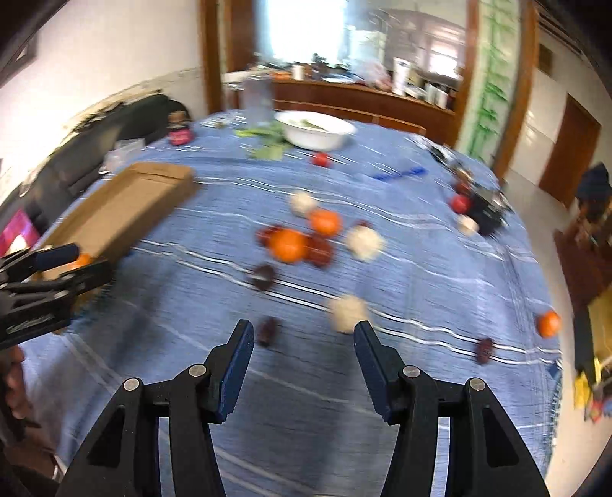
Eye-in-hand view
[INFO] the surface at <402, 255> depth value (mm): 241
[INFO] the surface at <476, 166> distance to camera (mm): 435
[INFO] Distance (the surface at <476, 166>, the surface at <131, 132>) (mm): 1524
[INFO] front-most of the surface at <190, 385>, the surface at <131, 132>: surface at <190, 385>
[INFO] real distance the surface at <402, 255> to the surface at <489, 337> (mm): 130
